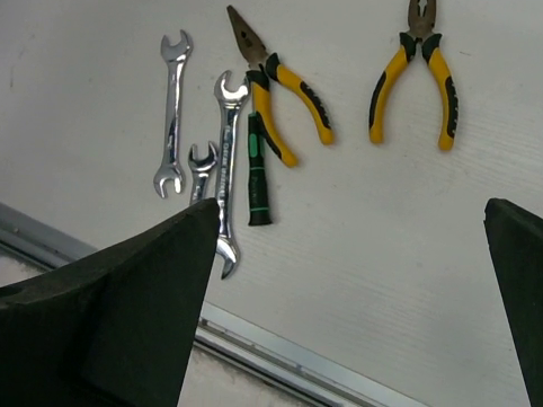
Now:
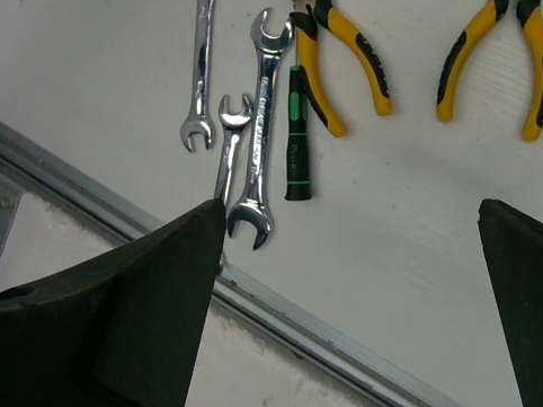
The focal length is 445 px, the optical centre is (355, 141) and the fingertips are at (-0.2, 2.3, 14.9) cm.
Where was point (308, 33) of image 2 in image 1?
[261, 85]
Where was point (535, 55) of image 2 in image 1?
[440, 83]
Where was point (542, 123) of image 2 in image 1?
[453, 134]
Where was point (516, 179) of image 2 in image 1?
[440, 185]
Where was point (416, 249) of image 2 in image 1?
[366, 259]
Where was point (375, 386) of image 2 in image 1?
[344, 403]
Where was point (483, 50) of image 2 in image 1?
[401, 85]
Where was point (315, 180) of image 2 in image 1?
[274, 207]
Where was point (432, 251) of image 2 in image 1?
[380, 259]
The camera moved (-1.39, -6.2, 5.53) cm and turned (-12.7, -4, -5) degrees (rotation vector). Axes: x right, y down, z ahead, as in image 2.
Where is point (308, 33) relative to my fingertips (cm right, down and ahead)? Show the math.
Match in image 1: (261, 85)
Lens distortion: small
Corrected for the turn = (261, 85) rotated by (12.7, 4, 5) degrees = (299, -26)
Shift in y = -26 − 33 = -59 px
Pixels from centre = -26 − 141 = -167 px
Depth = (focal length × move down − pixels from centre × move ahead) ÷ shift = (445 × (-6.2) − (-167) × 5.53) ÷ (-59) = (-2759 − (-923.51)) ÷ (-59) = -1835.49 ÷ (-59) = 31.1 cm
Right of the camera = (x − centre x) × depth ÷ focal length = (308 − 355) × 31.1 ÷ 445 = -3.3 cm
Down from the camera = (y − centre y) × depth ÷ focal length = (33 − 141) × 31.1 ÷ 445 = -7.5 cm
From the fingertips = (right, down, depth) − fingertips = (-3.3, -7.5, 31.1) − (-0.2, 2.3, 14.9) = (-3.1, -9.8, 16.2) cm
Between the fingers? no
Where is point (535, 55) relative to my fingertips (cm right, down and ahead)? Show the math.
Match in image 1: (440, 83)
Lens distortion: small
Corrected for the turn = (440, 83) rotated by (12.7, 4, 5) degrees = (488, -14)
Shift in y = -14 − 55 = -69 px
Pixels from centre = -14 − 141 = -155 px
Depth = (focal length × move down − pixels from centre × move ahead) ÷ shift = (445 × (-6.2) − (-155) × 5.53) ÷ (-69) = (-2759 − (-857.15)) ÷ (-69) = -1901.85 ÷ (-69) = 27.6 cm
Right of the camera = (x − centre x) × depth ÷ focal length = (535 − 355) × 27.6 ÷ 445 = 11.2 cm
Down from the camera = (y − centre y) × depth ÷ focal length = (55 − 141) × 27.6 ÷ 445 = -5.3 cm
From the fingertips = (right, down, depth) − fingertips = (11.2, -5.3, 27.6) − (-0.2, 2.3, 14.9) = (11.4, -7.6, 12.7) cm
Between the fingers? no
